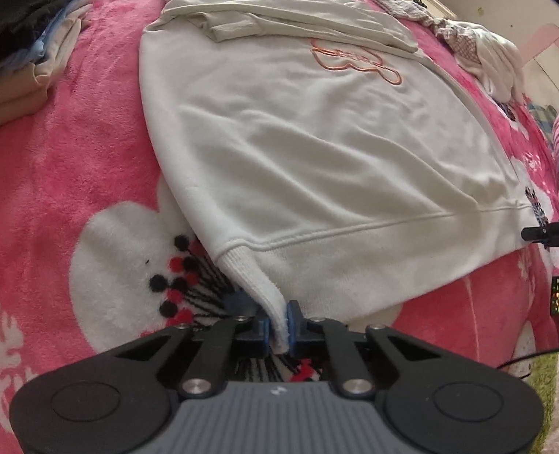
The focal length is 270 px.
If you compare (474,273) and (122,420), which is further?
(474,273)

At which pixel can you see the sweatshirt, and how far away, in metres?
[312, 150], 0.202 metres

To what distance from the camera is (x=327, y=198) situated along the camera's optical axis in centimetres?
19.3

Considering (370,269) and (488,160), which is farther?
(488,160)

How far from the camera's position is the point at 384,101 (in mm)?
270

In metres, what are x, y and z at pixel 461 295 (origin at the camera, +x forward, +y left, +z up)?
(0.214, -0.173, -0.062)

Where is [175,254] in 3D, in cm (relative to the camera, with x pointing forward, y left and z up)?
(15.9, 6.4, -1.6)

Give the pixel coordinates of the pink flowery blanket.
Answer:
(74, 157)

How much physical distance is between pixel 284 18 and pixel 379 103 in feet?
0.58

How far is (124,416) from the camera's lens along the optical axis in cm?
4.2

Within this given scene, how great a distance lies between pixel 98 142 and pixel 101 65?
115mm

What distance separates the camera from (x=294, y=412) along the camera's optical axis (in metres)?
0.05

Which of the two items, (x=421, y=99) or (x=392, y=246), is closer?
(x=392, y=246)

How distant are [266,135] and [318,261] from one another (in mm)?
100

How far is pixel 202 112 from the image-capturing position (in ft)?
0.63

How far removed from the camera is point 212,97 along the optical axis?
0.668 ft

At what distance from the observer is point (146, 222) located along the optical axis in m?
0.16

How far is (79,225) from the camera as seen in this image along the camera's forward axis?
14.4cm

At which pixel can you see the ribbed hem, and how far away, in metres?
(253, 274), 0.133 metres

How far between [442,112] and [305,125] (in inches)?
9.76
